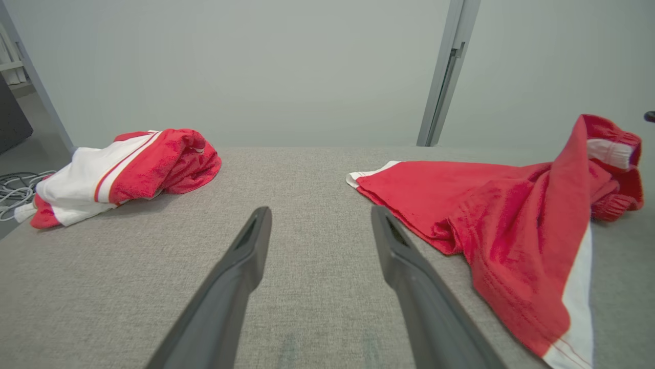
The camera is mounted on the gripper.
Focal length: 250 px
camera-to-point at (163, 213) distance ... 246 mm
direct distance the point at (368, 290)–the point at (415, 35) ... 598 mm
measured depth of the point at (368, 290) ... 178 mm
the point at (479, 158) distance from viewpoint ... 370 mm
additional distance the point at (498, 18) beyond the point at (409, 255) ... 468 mm
